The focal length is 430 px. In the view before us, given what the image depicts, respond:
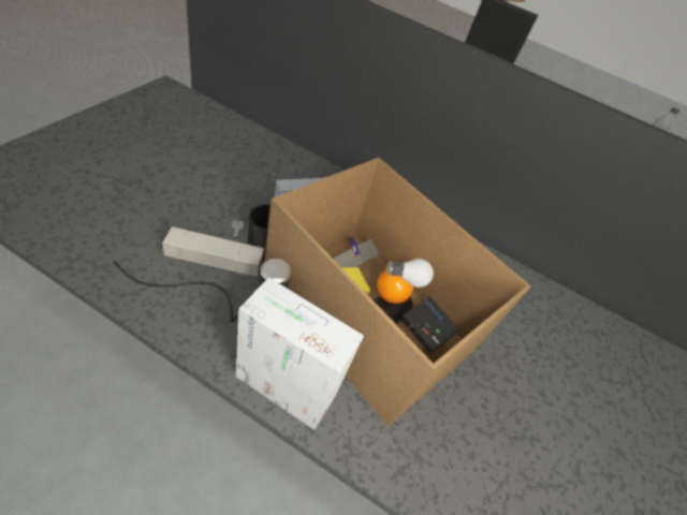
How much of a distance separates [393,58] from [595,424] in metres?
0.91

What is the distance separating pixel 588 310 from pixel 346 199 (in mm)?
643

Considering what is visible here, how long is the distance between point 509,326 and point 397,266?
1.155 feet

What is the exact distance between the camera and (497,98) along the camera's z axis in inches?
38.79

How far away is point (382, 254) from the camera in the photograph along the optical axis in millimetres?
980

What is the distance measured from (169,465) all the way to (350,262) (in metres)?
0.88

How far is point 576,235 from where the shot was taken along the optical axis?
1.09 metres

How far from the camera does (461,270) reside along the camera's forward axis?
820 mm

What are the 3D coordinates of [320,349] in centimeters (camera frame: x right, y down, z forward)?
(-3.1, 12.2, 57.3)

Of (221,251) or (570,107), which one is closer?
(221,251)

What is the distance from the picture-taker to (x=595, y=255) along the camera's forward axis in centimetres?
109.7

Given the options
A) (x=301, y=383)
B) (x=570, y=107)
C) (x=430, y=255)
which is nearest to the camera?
(x=301, y=383)

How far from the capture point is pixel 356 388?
776mm

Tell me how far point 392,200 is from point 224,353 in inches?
17.31

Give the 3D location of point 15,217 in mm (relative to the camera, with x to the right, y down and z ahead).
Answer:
(-657, -81, 865)

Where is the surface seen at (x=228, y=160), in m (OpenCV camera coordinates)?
(-0.297, -0.250, 1.110)

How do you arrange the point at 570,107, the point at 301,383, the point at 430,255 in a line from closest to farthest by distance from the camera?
the point at 301,383 → the point at 430,255 → the point at 570,107

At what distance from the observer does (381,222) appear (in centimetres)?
93.8

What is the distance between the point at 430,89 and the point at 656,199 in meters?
0.56

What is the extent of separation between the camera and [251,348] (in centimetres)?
64.4

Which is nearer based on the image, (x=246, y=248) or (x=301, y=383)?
(x=301, y=383)

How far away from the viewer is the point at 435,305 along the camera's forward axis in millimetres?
826
